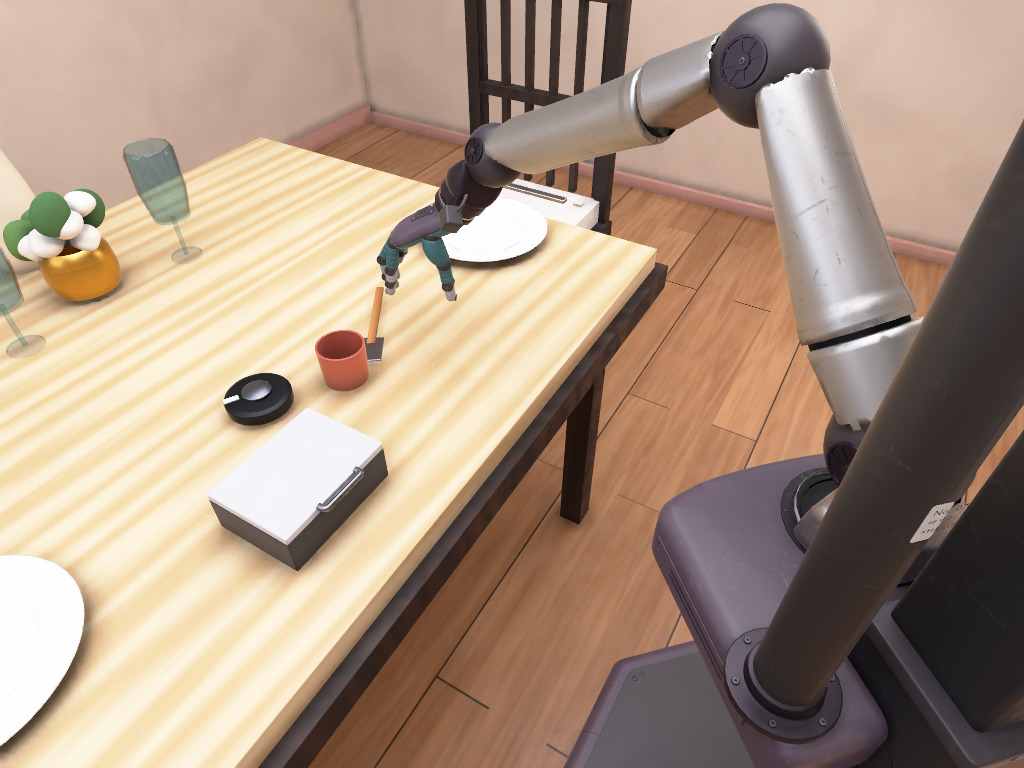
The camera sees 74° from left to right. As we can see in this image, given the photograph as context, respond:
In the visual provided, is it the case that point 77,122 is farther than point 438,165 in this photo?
No

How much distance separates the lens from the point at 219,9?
8.836ft

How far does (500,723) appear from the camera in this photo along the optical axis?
1.34m

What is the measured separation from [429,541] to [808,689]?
439mm

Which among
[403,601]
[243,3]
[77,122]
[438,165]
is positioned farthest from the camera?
[438,165]

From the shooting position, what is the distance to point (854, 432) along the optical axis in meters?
0.56

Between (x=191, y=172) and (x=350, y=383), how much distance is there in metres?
0.84

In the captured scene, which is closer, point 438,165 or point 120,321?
point 120,321

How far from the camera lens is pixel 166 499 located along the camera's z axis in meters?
0.82

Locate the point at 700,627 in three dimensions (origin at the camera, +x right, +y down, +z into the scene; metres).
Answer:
(0.169, 0.219, 0.610)

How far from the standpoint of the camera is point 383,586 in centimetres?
73.1

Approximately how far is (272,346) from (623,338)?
57.2cm

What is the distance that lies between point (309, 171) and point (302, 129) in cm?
203.7

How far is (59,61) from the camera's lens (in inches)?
89.16

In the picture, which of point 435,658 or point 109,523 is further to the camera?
point 435,658

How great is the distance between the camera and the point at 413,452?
871 millimetres

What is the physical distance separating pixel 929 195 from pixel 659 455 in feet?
5.14

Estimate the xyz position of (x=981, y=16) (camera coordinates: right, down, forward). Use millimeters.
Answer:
(1468, -1149, 2122)

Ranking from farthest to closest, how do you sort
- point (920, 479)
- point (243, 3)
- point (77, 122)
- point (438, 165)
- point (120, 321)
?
point (438, 165) → point (243, 3) → point (77, 122) → point (120, 321) → point (920, 479)

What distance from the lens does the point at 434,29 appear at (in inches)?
123.41

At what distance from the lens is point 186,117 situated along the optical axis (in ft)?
8.95

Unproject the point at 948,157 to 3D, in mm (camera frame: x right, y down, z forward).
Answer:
(1537, -798, 2389)

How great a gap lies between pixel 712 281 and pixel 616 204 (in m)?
0.66
